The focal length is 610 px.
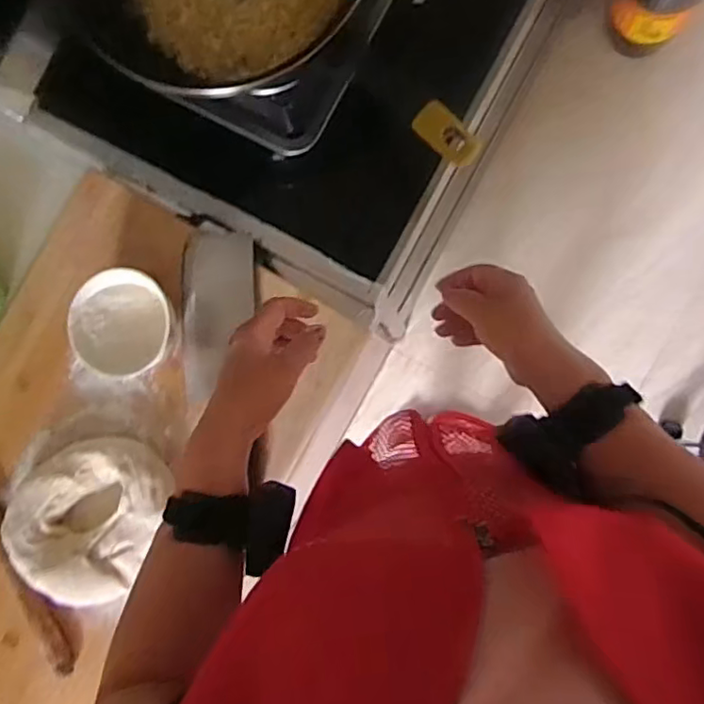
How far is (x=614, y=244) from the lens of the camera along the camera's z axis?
1.463 metres

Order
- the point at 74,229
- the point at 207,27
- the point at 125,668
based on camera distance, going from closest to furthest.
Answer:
the point at 125,668, the point at 207,27, the point at 74,229

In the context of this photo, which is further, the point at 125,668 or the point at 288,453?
the point at 288,453

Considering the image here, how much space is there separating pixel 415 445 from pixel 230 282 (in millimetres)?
288

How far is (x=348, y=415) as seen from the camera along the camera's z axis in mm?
1353

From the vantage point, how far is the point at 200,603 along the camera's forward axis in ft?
1.501

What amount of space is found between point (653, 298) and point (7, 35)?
4.474 ft

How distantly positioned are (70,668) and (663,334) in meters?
1.357

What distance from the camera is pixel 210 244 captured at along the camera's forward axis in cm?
69.7

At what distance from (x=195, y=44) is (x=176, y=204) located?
0.560ft

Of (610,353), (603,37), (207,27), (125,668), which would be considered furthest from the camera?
(610,353)

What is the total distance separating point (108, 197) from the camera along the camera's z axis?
714 mm

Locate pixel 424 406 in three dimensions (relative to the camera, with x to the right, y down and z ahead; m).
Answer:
(0.174, 0.131, 1.456)

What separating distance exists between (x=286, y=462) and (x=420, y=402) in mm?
827

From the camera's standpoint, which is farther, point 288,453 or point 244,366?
point 288,453

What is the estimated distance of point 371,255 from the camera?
0.825 metres

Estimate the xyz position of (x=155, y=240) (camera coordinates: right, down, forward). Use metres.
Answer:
(-0.227, -0.128, 0.697)

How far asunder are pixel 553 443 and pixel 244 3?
0.531 m

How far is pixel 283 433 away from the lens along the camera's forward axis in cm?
66.6

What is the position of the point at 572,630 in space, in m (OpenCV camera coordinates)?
(0.096, 0.122, 0.266)

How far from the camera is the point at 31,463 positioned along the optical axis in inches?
27.97

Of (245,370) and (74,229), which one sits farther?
(74,229)

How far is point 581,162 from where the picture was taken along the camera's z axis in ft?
4.714
